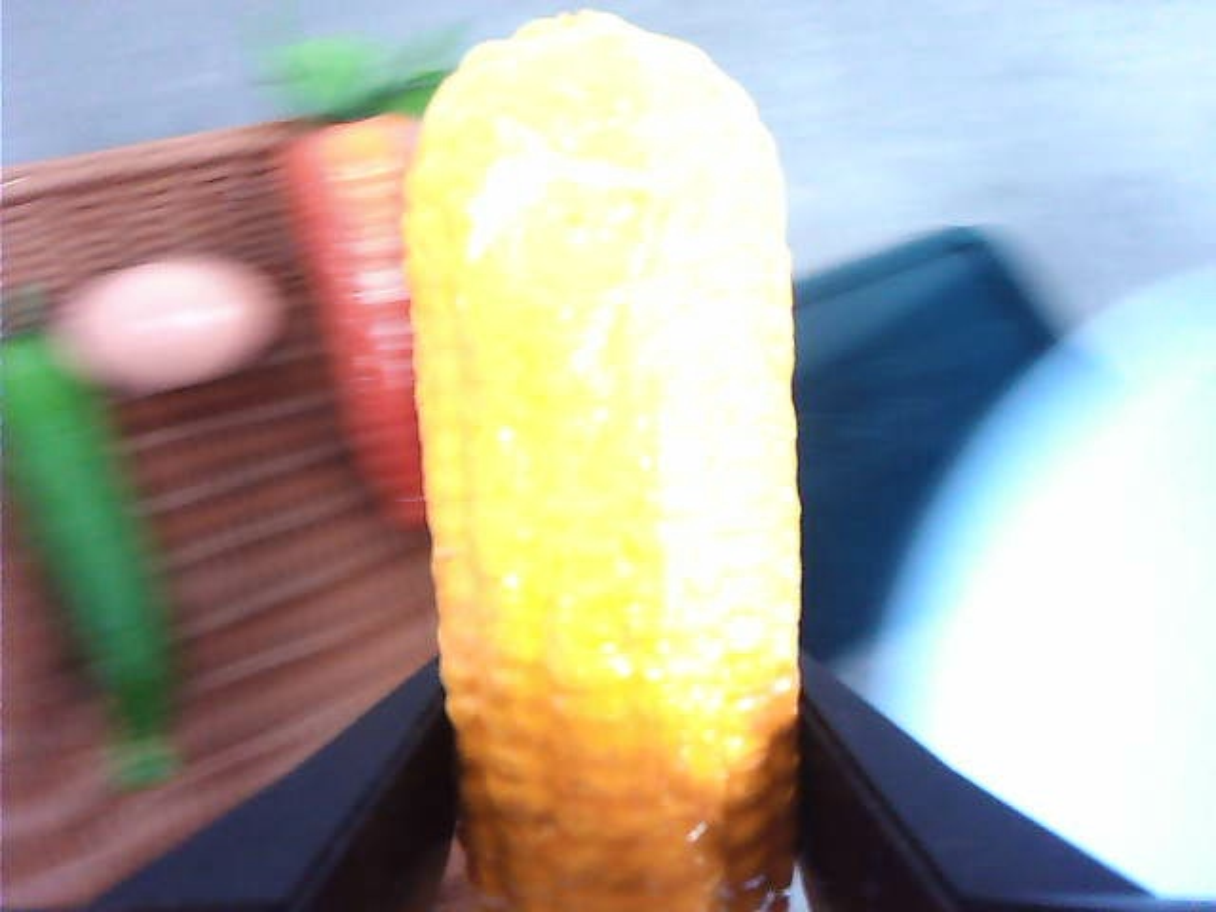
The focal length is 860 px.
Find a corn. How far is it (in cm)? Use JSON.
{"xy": [608, 458], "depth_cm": 8.2}
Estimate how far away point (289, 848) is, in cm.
7.4
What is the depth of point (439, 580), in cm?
9.5
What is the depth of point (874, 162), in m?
0.474
